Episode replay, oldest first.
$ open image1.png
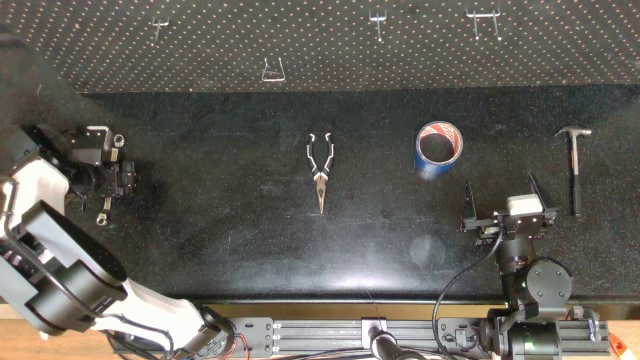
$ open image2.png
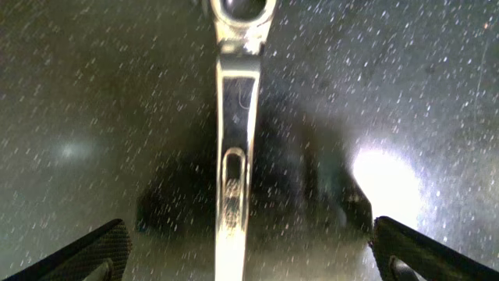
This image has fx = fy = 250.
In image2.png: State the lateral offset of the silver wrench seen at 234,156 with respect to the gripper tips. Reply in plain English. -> Looks like 0.2 inches left.
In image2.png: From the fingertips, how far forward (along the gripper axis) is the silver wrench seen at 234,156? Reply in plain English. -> 0.5 inches in the pointing direction.
